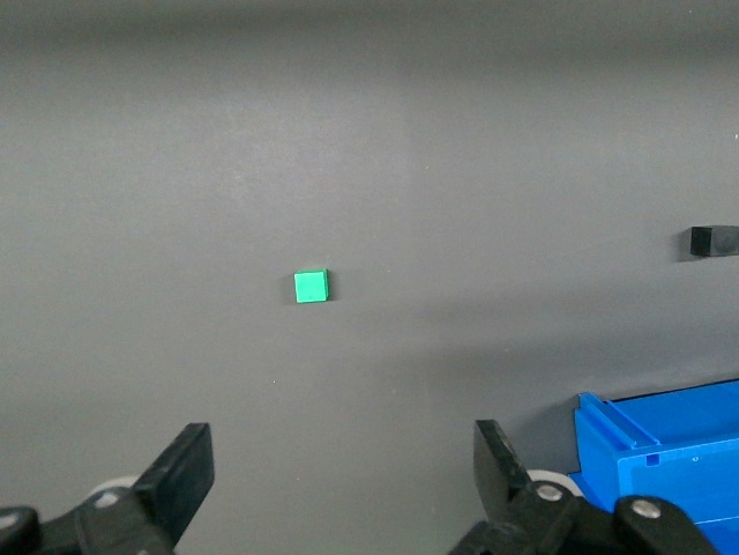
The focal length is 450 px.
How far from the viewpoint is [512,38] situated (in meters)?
0.522

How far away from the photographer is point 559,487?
0.106m

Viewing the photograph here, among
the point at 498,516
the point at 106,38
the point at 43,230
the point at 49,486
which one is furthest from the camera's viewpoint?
the point at 49,486

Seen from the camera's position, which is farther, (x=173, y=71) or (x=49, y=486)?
(x=49, y=486)

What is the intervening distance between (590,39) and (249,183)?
1.444ft

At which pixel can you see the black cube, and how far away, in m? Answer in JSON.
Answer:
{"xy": [714, 241], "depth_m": 0.548}

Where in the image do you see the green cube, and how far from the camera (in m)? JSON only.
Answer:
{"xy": [311, 287], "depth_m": 0.541}

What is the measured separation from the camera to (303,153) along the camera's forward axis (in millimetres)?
545

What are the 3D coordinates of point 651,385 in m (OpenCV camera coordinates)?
(0.372, 0.138, 0.593)

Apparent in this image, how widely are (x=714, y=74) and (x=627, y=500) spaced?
624 mm

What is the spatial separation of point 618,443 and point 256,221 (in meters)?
0.492

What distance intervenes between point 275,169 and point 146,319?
0.260m

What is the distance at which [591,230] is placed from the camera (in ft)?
1.835

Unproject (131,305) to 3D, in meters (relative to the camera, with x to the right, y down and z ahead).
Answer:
(-0.315, 0.030, 0.580)

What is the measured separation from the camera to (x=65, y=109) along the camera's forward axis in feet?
1.763

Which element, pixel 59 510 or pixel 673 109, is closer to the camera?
pixel 673 109

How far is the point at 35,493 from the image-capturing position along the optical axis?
0.627 meters

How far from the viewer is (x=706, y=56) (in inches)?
20.61

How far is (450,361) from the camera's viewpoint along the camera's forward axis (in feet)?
1.936
